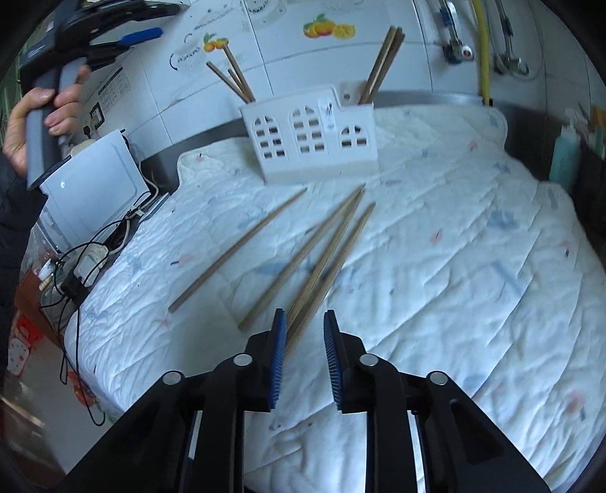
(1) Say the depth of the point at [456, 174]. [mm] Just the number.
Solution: 275
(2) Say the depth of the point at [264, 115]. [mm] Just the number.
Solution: 287
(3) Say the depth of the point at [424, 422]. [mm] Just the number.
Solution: 54
